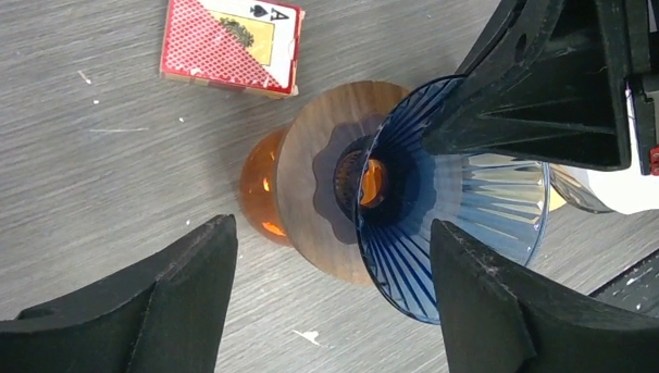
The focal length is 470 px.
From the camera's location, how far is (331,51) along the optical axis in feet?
1.215

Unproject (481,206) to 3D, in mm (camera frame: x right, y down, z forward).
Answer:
(70, 9, 215)

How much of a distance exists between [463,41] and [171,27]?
248 millimetres

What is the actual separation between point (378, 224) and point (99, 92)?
0.218 metres

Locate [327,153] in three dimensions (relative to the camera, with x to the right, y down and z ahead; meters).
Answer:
(-0.001, -0.015, 0.220)

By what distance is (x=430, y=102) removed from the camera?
187mm

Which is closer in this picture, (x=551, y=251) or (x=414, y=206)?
(x=414, y=206)

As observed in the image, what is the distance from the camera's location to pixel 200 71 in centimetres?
31.8

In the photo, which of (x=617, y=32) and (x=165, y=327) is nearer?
(x=165, y=327)

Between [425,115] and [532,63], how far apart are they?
64 mm

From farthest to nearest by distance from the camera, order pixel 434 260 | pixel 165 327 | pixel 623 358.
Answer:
1. pixel 434 260
2. pixel 165 327
3. pixel 623 358

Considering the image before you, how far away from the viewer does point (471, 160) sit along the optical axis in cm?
21.6

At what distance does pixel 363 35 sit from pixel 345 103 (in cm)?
17.8

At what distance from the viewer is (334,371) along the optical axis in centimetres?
37.4

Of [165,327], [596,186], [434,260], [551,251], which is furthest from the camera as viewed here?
[551,251]

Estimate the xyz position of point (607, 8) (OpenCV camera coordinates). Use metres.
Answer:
(0.067, -0.043, 0.109)

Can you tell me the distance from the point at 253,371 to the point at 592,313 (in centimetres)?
32.1

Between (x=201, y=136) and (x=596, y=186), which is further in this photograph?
(x=201, y=136)

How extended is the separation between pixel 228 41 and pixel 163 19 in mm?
51

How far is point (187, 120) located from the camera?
335mm

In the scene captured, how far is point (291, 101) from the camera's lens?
360 mm

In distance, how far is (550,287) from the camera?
87 millimetres

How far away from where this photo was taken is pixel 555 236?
0.446 metres
